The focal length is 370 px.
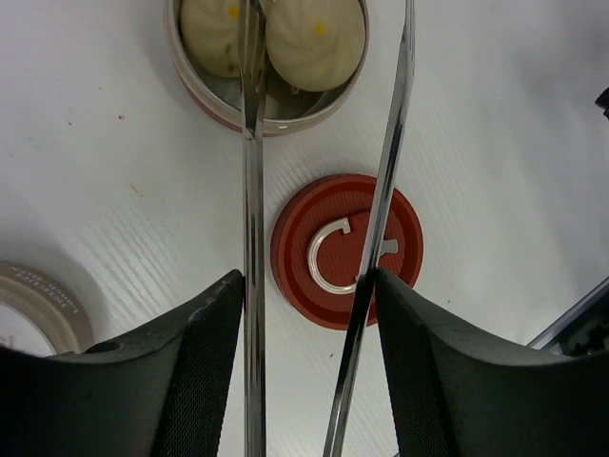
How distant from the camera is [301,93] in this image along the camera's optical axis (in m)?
0.227

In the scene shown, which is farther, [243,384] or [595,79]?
[595,79]

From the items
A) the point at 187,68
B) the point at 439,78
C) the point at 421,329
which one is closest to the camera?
the point at 421,329

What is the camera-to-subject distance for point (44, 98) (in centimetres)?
22.0

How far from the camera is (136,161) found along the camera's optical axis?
238 mm

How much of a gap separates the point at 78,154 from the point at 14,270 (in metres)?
0.076

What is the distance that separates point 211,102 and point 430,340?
181 millimetres

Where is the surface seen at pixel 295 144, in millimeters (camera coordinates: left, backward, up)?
(10, -267, 61)

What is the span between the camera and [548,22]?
31.7cm

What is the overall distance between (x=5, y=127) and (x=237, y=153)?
135 mm

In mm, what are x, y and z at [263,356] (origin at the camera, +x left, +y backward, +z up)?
(35, -277, -94)

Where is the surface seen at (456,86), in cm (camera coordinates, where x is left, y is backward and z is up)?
(-11.8, -29.9, 11.6)

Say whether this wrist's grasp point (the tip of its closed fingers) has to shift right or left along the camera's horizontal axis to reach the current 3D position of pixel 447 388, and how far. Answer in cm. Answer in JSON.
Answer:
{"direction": "right", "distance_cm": 2.8}

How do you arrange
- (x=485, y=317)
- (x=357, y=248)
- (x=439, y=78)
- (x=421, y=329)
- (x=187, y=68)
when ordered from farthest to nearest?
(x=485, y=317) → (x=439, y=78) → (x=357, y=248) → (x=187, y=68) → (x=421, y=329)

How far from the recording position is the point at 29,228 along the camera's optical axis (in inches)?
8.88

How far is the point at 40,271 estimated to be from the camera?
22.7 cm

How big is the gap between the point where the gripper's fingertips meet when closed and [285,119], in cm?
11.6

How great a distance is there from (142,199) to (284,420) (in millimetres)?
198

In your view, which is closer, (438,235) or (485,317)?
(438,235)

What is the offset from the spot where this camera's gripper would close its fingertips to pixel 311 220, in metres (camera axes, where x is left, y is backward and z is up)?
(-0.003, -0.115, 0.025)

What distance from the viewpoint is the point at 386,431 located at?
1.057 feet

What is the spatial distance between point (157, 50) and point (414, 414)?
246mm

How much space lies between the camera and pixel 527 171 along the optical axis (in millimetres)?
331

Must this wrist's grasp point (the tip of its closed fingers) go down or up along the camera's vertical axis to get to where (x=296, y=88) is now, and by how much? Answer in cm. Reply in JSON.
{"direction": "up", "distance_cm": 10.3}

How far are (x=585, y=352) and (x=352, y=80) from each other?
35.8 centimetres

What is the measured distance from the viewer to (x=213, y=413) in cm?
10.5
